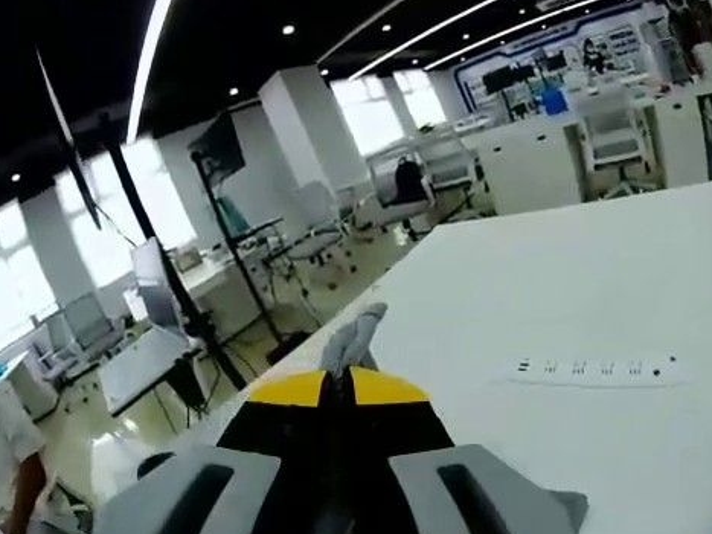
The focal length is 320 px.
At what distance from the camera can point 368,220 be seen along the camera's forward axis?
11.225ft

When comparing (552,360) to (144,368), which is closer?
(552,360)

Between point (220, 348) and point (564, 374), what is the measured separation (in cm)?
82.3

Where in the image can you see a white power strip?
(593, 368)

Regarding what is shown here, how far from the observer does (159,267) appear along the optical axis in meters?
0.617

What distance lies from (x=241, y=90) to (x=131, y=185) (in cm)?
438.5

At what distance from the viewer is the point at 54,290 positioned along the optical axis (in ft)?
9.768

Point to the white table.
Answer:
[616,313]

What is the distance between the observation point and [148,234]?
664 millimetres

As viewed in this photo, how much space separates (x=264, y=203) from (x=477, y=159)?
10.493 feet

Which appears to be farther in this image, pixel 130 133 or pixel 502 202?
pixel 130 133

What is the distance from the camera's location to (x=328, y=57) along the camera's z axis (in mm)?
4245

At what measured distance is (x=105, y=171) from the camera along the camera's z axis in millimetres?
3341

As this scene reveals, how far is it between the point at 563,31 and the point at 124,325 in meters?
8.491

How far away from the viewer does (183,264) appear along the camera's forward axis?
270.1 centimetres

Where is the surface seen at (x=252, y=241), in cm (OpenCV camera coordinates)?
(-78.9, -18.5, 237.6)

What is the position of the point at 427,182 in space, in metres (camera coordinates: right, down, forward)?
(0.619, -0.706, 2.637)

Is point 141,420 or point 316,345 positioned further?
point 141,420

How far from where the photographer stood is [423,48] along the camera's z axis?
472.7cm
